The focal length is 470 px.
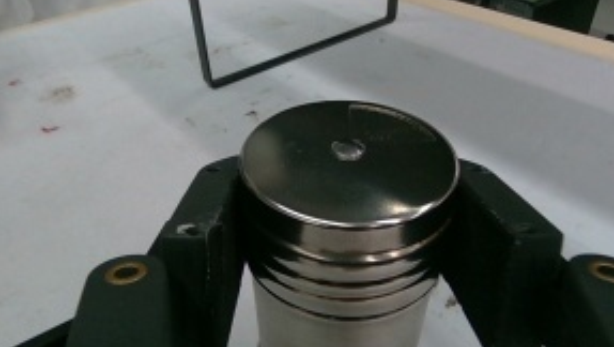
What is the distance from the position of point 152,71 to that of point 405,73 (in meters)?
0.200

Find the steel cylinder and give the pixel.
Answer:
(339, 264)

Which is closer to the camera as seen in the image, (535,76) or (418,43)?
(535,76)

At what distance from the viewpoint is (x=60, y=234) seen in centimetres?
22.8

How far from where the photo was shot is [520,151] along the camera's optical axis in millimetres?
267

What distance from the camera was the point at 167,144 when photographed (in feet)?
0.940

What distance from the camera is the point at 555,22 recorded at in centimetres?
149.1

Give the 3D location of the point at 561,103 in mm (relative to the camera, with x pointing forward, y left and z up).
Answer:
(308, -168, 46)

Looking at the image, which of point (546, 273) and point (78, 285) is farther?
point (78, 285)

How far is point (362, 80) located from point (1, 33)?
0.378 meters

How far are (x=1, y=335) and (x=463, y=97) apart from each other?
0.290 m

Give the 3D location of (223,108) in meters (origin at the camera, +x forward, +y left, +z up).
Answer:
(0.321, 0.058, 0.045)

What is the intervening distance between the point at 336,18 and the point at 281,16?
0.184 ft

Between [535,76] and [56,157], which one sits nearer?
[56,157]

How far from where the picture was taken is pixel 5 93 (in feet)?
1.159

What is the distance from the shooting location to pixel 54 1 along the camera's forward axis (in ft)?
5.053

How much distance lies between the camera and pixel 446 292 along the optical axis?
19.3 cm

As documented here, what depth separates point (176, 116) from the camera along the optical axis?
31.4 cm
